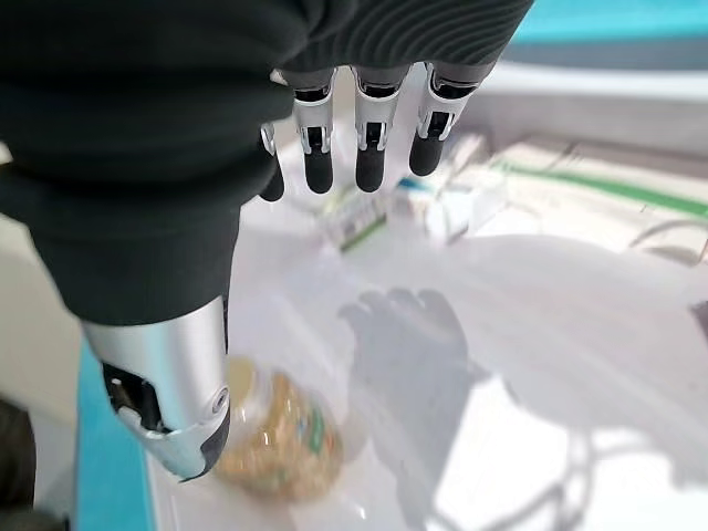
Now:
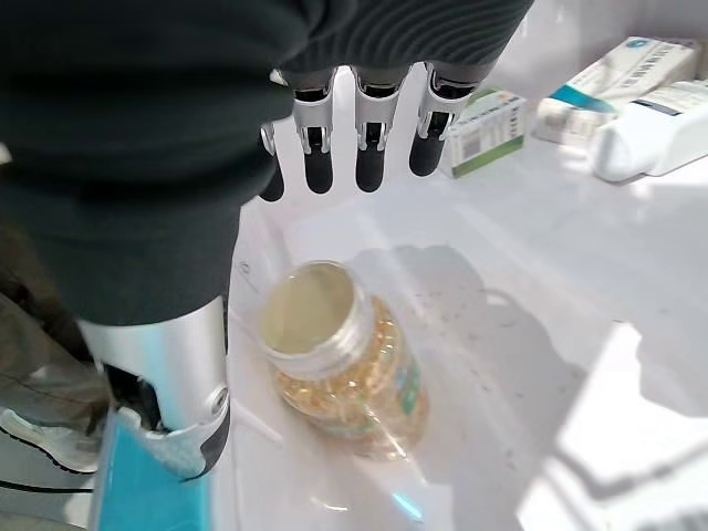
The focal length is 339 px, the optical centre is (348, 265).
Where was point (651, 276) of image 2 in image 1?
[479, 305]
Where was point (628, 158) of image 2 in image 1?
[451, 224]
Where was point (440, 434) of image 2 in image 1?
[355, 468]
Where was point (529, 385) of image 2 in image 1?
[412, 408]
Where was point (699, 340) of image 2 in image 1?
[512, 344]
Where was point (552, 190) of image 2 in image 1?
[411, 253]
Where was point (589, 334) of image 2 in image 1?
[446, 358]
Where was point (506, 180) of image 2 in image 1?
[379, 250]
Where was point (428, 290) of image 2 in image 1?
[333, 351]
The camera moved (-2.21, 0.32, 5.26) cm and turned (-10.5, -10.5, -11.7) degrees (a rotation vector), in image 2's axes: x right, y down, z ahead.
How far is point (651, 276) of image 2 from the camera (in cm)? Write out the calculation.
Same point in image 1: (479, 305)
Lens distortion: small
Corrected for the turn = (479, 305) rotated by (10.5, 10.5, 11.7) degrees = (549, 278)
Disparity in x = 549 − 651 = -102 px
Pixels from centre = 549 − 348 = 201 px
Depth = (focal length × move right − pixels from centre × move ahead) ÷ disparity = (339 × (-2.21) − 201 × 5.26) ÷ (-102) = (-749.19 − 1057.26) ÷ (-102) = -1806.45 ÷ (-102) = 17.7 cm
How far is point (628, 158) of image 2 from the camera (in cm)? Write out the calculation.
Same point in image 1: (451, 224)
Lens distortion: small
Corrected for the turn = (451, 224) rotated by (10.5, 10.5, 11.7) degrees = (543, 185)
Disparity in x = 543 − 628 = -85 px
Pixels from centre = 543 − 348 = 195 px
Depth = (focal length × move right − pixels from centre × move ahead) ÷ disparity = (339 × (-2.21) − 195 × 5.26) ÷ (-85) = (-749.19 − 1025.7) ÷ (-85) = -1774.89 ÷ (-85) = 20.9 cm
